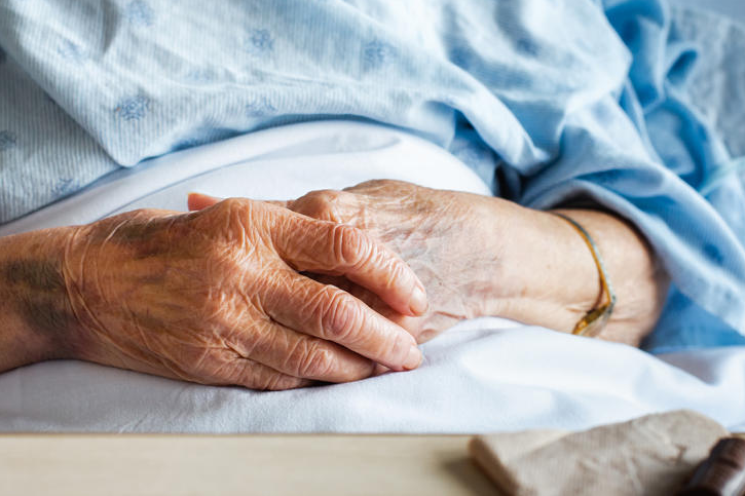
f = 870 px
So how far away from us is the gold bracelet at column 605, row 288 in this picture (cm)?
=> 41.3 cm
